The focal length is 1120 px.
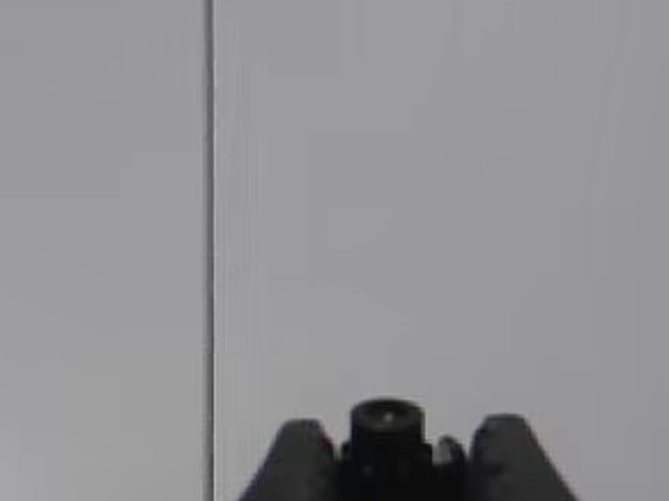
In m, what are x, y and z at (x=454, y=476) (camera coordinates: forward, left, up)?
(0.114, -0.012, -0.023)

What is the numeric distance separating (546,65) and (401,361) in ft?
0.397

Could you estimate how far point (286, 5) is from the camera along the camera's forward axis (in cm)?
39.9

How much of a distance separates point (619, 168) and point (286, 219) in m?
0.133

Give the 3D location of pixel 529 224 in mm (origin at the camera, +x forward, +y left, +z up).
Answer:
(362, -63, 9)

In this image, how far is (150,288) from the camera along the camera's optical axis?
46.8 cm

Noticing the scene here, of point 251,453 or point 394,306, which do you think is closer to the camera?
point 394,306

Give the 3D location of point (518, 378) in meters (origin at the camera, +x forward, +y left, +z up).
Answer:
(0.378, -0.062, -0.043)

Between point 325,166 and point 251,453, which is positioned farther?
point 251,453

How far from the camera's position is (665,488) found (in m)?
0.354

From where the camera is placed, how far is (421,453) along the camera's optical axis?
0.371 ft

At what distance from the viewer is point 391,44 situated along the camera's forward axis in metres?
0.377

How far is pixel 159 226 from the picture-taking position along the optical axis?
18.03 inches

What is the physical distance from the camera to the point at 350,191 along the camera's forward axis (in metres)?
0.400

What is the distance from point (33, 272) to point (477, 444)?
424 mm

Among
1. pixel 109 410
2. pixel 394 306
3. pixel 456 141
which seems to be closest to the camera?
pixel 456 141

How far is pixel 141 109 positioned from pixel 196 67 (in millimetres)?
35

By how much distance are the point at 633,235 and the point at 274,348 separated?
0.156 meters

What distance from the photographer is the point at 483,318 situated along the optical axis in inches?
14.97

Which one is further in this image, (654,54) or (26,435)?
(26,435)

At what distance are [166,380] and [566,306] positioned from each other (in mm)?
187

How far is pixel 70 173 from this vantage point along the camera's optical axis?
18.95 inches

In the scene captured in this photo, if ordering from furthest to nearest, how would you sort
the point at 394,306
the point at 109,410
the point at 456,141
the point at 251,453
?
the point at 109,410 → the point at 251,453 → the point at 394,306 → the point at 456,141
